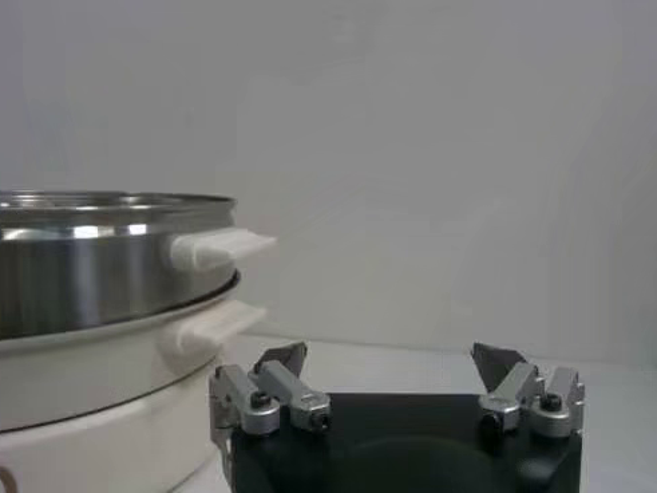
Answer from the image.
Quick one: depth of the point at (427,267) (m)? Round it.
Around 0.61m
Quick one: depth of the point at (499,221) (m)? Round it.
Around 0.58m
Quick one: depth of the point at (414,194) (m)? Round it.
Around 0.60m
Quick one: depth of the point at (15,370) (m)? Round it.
Around 0.27m
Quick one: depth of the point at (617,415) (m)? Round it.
Around 0.45m
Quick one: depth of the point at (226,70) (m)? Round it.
Around 0.65m
